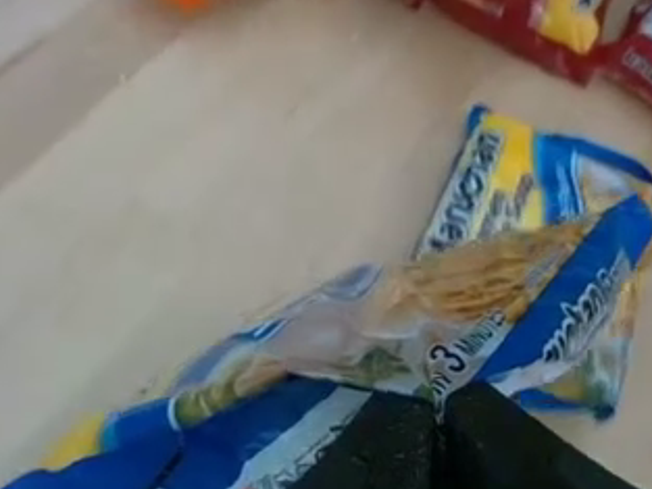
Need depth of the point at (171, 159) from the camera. 34.6 cm
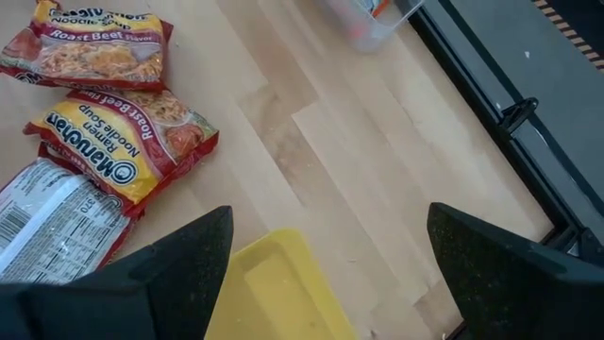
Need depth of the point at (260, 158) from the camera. 34.8 cm
